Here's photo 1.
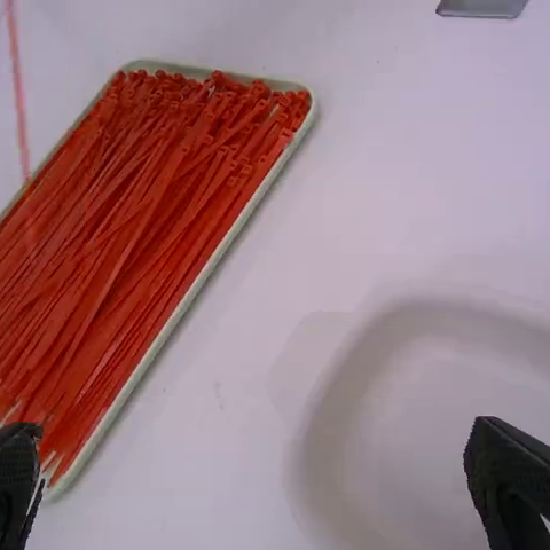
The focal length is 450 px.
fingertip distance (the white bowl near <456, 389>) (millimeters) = 178
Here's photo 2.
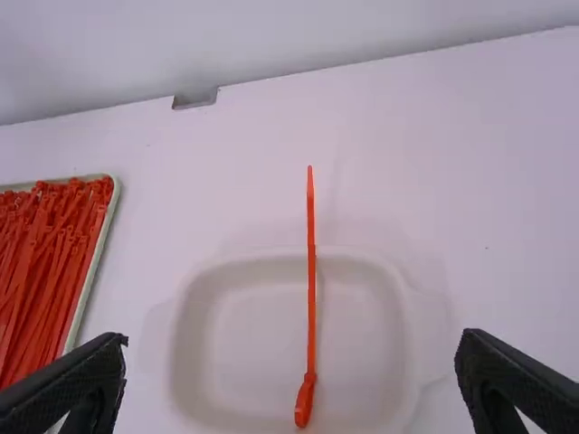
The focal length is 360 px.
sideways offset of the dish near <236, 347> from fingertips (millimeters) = 49 to the left
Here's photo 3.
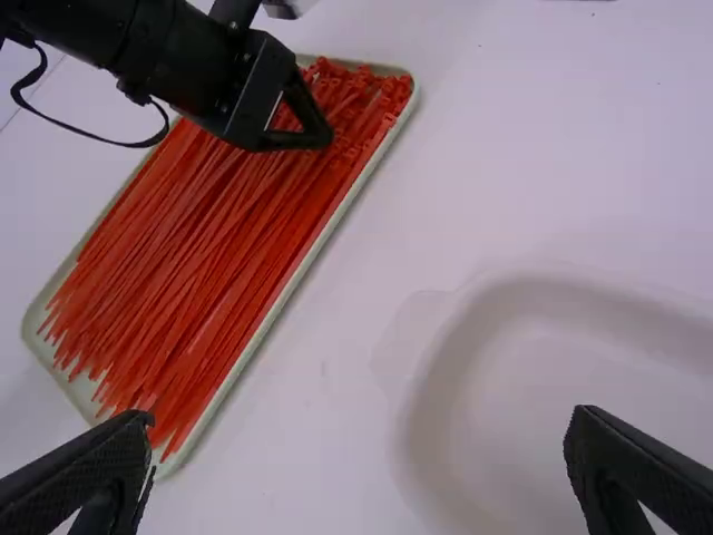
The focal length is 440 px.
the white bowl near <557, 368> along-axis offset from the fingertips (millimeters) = 118
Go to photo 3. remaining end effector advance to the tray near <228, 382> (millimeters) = 166
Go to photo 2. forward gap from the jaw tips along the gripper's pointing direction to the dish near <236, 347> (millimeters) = 159
